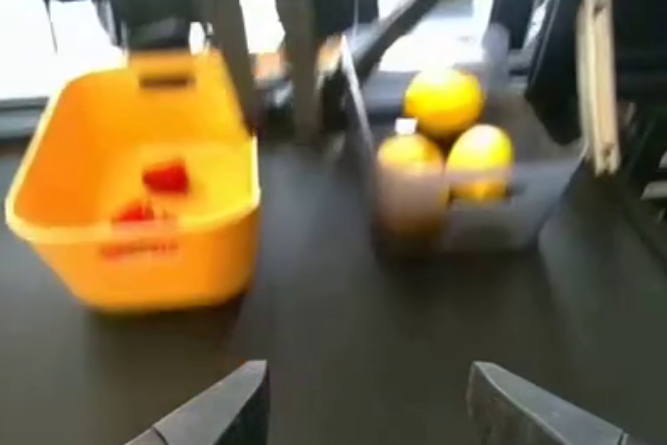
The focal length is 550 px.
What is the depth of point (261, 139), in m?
0.484
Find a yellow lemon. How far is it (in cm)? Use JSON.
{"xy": [445, 96], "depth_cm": 44.1}
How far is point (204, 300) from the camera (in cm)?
34.7
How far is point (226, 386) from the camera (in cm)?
9.2
